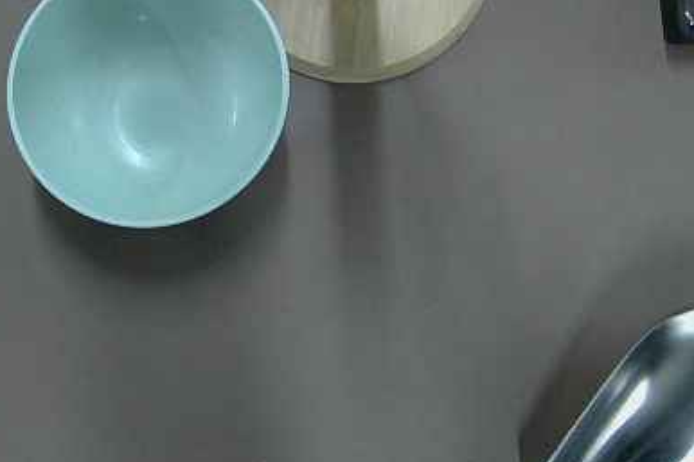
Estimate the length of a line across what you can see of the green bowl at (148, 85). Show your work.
Physical size ≈ 13.5 cm
Edge pixels: (8, 89), (288, 89)
Size in pixels = 288 - 8 = 280 px
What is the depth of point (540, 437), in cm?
41.5
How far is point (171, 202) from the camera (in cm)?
41.7
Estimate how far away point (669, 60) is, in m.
0.443
